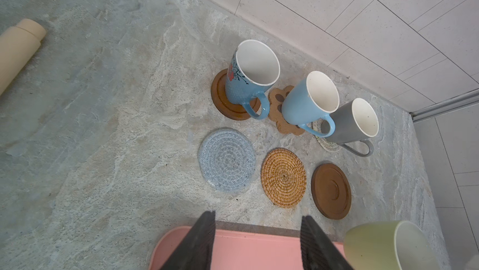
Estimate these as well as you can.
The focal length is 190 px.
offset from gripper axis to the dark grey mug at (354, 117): right by 19.8 cm; down by 8.8 cm
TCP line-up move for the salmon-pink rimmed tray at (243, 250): left by 2.0 cm; down by 23.2 cm
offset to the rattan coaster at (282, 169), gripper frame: right by 5.4 cm; down by 18.0 cm; forward by 23.3 cm
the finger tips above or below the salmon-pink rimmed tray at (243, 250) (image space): above
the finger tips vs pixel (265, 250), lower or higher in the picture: higher
